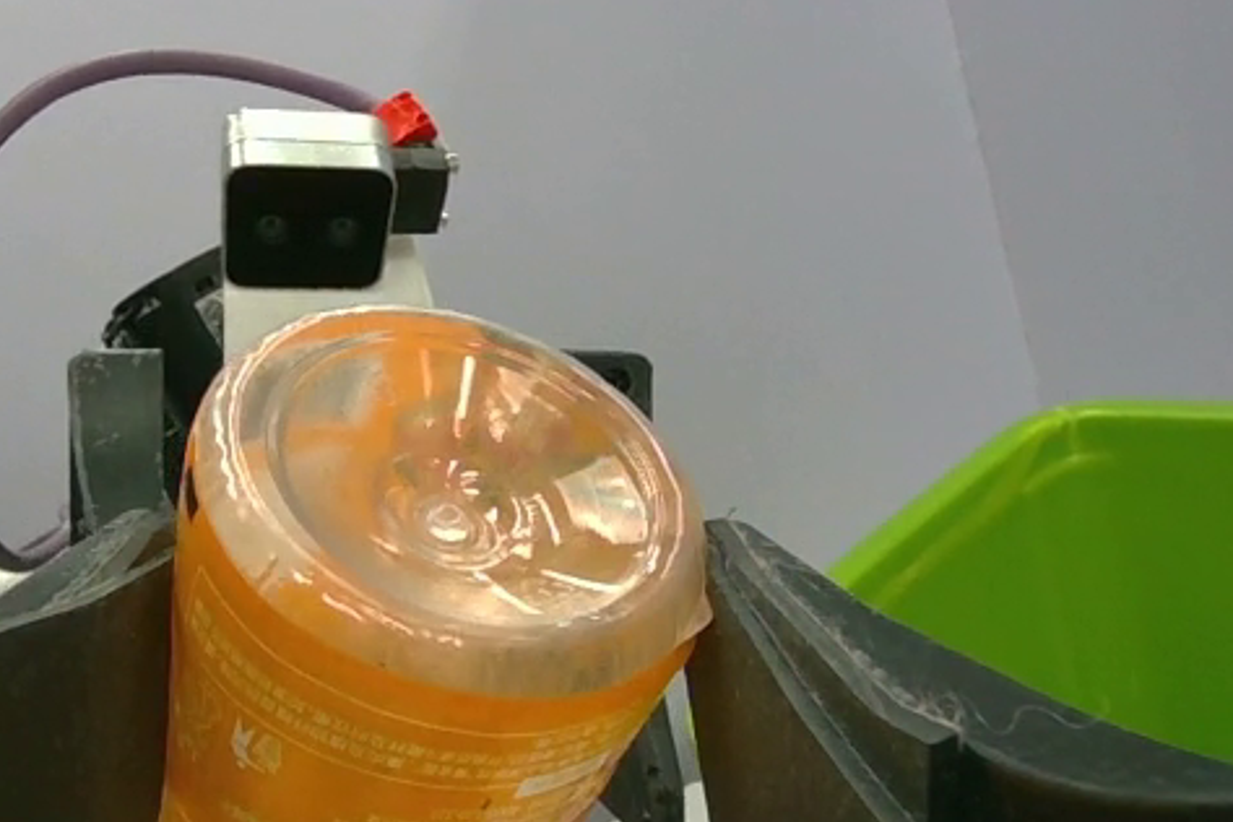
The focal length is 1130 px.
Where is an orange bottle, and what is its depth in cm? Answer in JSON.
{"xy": [420, 612], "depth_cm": 10.7}
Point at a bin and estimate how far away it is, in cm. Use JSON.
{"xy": [1187, 438], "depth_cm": 49.4}
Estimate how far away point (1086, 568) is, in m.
0.535
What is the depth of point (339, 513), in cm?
11.4
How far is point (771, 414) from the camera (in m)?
0.966
